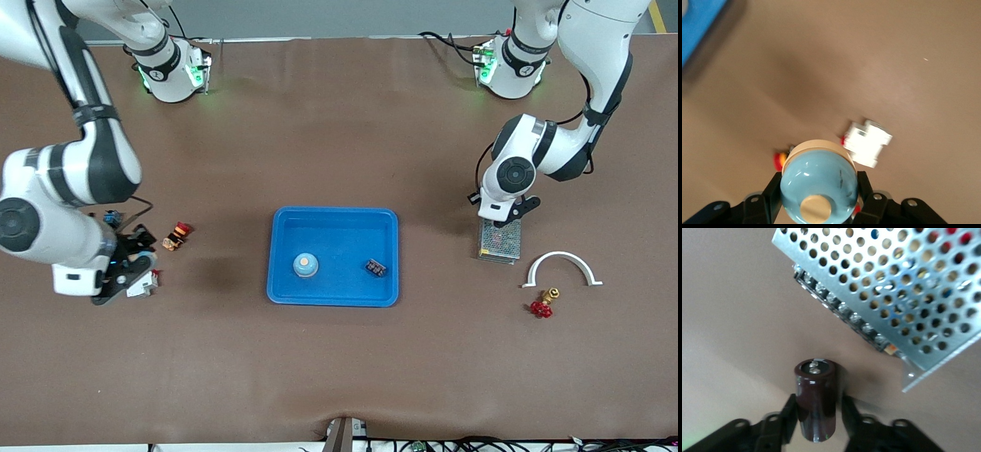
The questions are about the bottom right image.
| the dark brown capacitor at pixel [815, 400] offset left or right | 0.002 m left |
| the dark brown capacitor at pixel [815, 400] up/down offset (gripper frame) | 0.024 m up |
